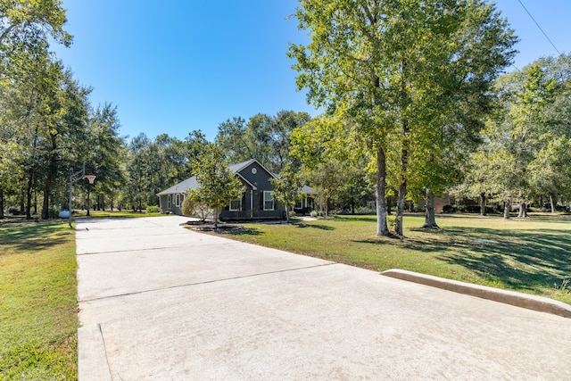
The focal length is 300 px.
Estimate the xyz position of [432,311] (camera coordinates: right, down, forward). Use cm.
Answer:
(196, 162, 395)

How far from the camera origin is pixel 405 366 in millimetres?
2619

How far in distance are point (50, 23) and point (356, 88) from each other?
1511 cm

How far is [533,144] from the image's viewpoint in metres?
23.5

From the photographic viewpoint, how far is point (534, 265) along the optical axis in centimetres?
743

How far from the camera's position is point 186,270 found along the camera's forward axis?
6238mm

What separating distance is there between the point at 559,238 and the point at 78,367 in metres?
16.8

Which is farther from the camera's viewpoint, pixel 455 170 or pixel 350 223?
pixel 350 223

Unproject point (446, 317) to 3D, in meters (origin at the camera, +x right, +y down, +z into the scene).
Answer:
(2.06, 1.62, 3.77)

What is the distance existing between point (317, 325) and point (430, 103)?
851 cm

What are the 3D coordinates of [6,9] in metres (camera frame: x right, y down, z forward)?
(-12.49, -8.12, 13.22)

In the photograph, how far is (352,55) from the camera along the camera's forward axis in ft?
35.8

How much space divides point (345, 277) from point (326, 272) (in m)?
0.47

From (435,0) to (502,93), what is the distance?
975 cm

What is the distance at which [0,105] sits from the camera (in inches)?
716

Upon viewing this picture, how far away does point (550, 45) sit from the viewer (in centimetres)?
986

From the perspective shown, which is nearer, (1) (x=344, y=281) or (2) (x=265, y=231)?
(1) (x=344, y=281)

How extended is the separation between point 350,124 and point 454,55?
7.70 metres

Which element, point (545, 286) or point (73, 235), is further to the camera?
point (73, 235)

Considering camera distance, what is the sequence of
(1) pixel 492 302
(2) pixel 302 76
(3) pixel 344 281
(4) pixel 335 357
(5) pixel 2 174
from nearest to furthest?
(4) pixel 335 357
(1) pixel 492 302
(3) pixel 344 281
(2) pixel 302 76
(5) pixel 2 174

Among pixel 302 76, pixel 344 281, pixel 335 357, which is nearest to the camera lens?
pixel 335 357

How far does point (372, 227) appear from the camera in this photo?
56.4 feet

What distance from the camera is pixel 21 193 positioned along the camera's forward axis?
31547 millimetres
